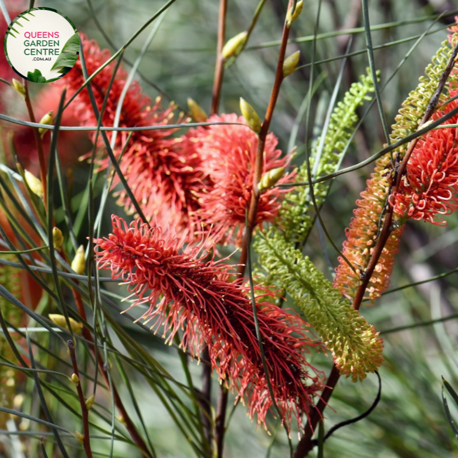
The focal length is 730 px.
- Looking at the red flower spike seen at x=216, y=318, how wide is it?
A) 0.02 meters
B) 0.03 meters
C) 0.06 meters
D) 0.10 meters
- B)
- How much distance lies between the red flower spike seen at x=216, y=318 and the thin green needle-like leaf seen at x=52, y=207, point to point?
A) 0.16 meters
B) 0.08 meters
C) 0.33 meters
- B)
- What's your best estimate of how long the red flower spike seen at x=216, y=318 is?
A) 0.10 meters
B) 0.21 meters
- A)
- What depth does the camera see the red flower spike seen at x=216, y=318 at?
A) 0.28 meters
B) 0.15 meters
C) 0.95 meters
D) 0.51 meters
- A)
